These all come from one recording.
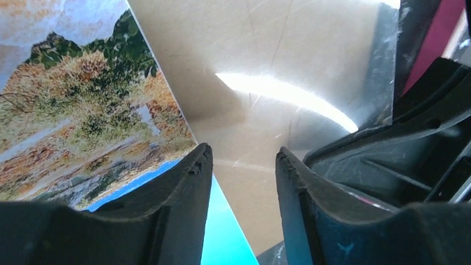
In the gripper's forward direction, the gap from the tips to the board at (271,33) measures 0.049 metres.
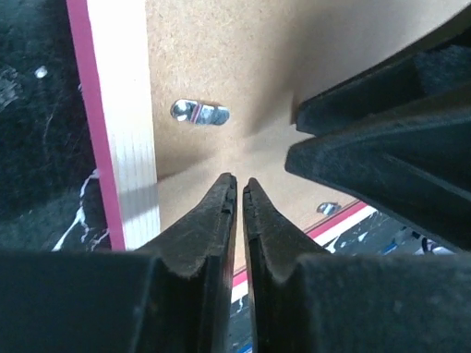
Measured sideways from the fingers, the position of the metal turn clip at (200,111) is 0.014 metres left.
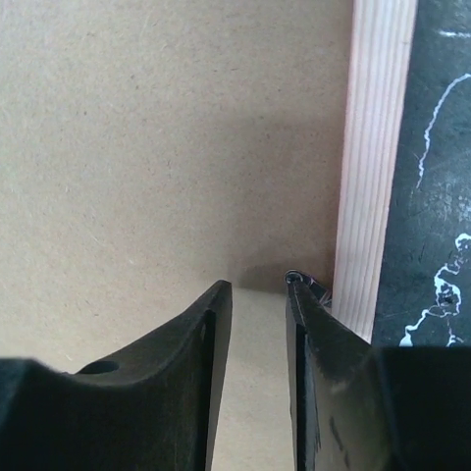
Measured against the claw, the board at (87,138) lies left.
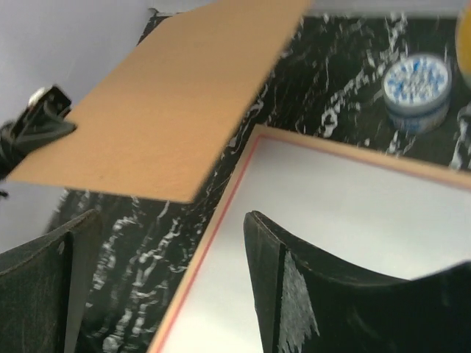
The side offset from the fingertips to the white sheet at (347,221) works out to 0.214 metres right.
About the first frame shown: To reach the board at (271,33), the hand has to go right.
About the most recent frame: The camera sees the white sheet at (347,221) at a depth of 0.409 metres.
